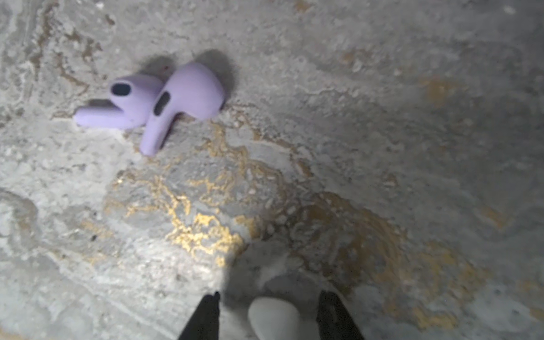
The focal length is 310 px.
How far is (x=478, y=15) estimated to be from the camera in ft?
0.276

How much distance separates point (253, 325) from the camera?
0.349ft

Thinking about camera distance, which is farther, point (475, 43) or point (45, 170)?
point (45, 170)

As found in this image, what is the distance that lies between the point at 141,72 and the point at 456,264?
0.113m

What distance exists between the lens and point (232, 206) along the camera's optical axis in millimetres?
102

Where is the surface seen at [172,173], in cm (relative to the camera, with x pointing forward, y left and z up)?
(10.2, 3.3, -0.1)

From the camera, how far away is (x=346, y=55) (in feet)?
0.295

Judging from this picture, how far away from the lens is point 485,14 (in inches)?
3.31

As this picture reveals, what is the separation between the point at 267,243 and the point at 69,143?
75 millimetres

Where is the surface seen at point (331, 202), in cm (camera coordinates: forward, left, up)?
(9.8, -1.8, -0.9)

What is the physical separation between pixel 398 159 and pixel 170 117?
69 mm

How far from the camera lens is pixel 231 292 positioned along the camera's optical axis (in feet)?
0.352

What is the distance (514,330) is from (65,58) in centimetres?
16.3

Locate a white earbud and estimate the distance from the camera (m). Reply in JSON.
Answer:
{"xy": [274, 333], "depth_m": 0.101}

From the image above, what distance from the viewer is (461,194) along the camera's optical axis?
0.093m

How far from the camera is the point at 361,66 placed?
0.296ft
